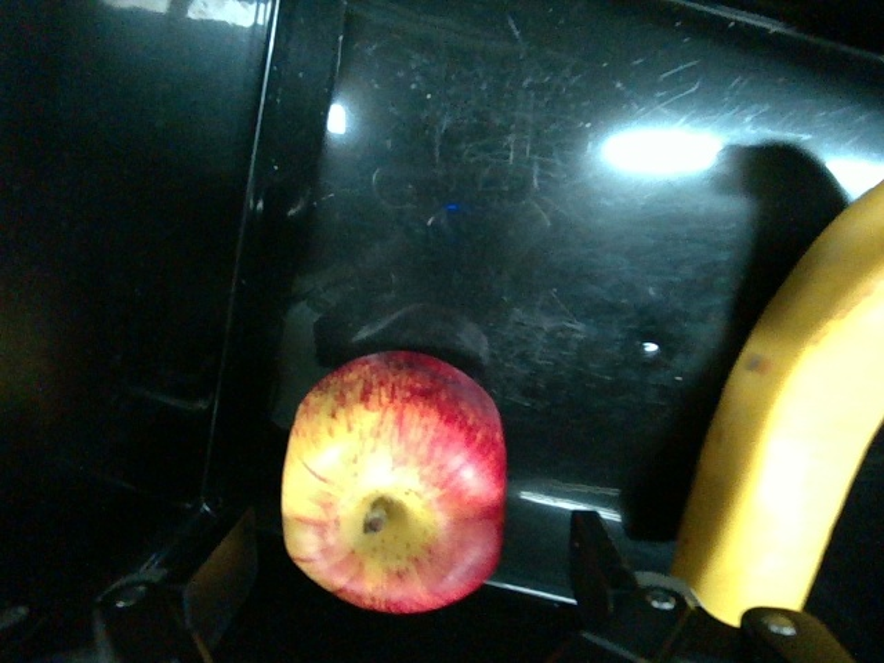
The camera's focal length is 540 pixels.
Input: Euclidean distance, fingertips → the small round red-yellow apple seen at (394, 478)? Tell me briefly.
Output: It's 3.9 centimetres.
